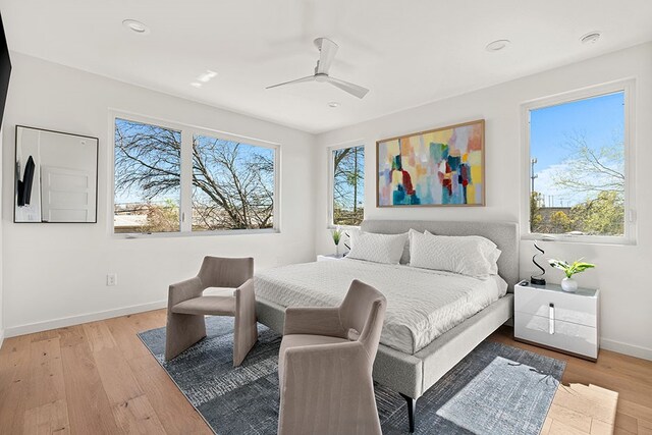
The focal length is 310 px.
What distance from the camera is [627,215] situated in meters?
2.70

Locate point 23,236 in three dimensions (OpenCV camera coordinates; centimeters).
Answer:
(-282, 18, 292)

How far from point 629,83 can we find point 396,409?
3.30 m

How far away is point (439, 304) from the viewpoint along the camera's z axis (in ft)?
7.04

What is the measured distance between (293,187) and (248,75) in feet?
7.37

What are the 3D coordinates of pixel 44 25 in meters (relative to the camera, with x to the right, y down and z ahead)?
(-2.19, -1.49, 2.43)

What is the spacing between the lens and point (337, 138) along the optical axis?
5195 millimetres

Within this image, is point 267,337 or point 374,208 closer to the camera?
point 267,337

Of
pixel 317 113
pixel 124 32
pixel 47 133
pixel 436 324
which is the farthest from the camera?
pixel 317 113

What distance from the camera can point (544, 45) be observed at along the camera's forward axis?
2.62m

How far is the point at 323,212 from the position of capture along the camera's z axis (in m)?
5.46

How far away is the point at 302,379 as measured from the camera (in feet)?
4.72

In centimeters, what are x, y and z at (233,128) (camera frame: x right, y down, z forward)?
(-131, -126, 443)

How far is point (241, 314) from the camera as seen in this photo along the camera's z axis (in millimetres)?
2416

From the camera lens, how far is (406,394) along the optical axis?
1.70 meters

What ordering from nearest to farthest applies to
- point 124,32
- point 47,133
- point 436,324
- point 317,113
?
point 436,324 < point 124,32 < point 47,133 < point 317,113

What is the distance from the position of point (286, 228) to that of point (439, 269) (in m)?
2.67

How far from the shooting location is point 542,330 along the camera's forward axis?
2.76 meters

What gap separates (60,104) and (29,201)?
3.27ft

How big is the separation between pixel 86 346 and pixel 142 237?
1300 millimetres

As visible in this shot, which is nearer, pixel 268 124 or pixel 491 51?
pixel 491 51

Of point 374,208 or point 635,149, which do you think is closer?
point 635,149

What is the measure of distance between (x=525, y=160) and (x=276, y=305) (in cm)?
292
